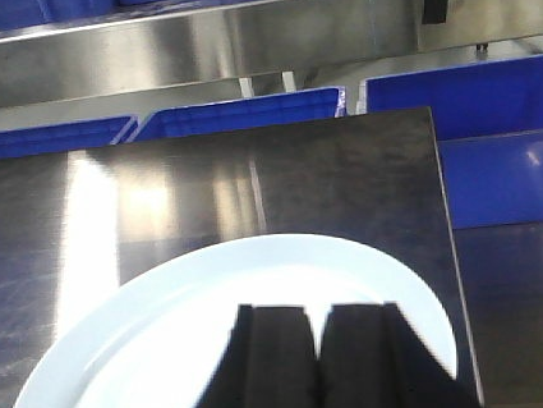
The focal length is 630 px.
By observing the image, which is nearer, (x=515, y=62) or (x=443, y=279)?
(x=443, y=279)

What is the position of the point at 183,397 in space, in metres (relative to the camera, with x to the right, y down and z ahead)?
(-0.038, 0.084, 0.286)

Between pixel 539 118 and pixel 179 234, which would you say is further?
pixel 539 118

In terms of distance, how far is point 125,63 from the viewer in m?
0.52

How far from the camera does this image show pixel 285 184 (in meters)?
0.45

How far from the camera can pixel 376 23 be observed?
48.0 cm

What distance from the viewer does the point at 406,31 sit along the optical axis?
0.48 meters

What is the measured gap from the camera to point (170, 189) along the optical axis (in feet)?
1.56

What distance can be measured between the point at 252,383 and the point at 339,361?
0.045ft

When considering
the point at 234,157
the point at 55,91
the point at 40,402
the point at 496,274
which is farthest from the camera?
the point at 496,274

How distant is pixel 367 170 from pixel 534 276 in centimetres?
61.9

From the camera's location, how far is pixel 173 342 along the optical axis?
1.048 ft

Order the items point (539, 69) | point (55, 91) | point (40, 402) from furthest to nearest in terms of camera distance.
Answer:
point (539, 69)
point (55, 91)
point (40, 402)

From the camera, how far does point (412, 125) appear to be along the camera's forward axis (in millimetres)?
484

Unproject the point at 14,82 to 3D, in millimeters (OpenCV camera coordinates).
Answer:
(-213, -101, 546)

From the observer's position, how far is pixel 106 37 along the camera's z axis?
0.51 meters

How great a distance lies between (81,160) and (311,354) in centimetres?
49.1

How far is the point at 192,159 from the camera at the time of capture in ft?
1.69

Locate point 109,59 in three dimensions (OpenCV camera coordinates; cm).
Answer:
(-13.1, -11.7, 52.4)

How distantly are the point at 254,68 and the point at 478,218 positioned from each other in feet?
2.19

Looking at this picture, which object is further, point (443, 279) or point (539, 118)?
point (539, 118)

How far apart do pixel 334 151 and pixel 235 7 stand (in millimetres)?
135

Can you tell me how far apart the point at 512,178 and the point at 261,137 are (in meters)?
0.62
